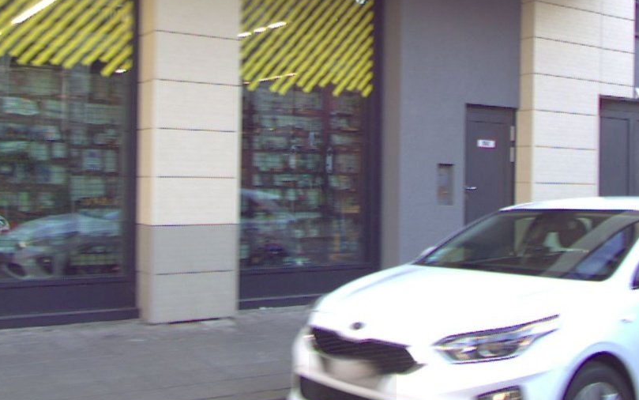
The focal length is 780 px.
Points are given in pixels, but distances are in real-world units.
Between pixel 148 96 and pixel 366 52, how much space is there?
289cm

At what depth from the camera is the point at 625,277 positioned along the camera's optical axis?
4426 millimetres

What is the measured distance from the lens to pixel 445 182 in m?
9.31

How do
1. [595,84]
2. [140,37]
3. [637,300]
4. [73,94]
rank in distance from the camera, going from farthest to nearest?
[73,94] > [595,84] > [140,37] > [637,300]

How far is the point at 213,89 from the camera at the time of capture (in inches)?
285

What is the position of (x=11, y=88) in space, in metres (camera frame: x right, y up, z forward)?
(-15.28, 5.29, 37.01)

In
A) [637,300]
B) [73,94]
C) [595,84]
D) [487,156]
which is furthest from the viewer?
[73,94]

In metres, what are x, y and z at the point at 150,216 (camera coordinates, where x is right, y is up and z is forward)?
(-1.53, -0.14, 6.92)

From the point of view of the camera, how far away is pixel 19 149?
28694 mm

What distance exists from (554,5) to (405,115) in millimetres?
2687

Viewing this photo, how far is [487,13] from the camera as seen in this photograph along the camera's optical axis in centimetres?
956

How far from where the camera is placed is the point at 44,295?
675 centimetres

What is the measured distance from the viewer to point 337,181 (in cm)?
2433

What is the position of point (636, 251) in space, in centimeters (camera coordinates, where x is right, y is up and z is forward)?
(180, -28, 471)

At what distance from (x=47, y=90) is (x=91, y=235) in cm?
3003

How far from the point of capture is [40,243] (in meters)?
9.47

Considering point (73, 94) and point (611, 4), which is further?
point (73, 94)

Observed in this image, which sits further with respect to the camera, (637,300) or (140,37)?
(140,37)

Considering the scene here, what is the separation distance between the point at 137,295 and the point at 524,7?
584 centimetres

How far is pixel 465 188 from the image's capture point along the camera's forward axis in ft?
31.2

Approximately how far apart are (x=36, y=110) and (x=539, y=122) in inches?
1280

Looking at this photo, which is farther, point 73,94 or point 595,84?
point 73,94

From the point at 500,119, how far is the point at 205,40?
4.30 meters
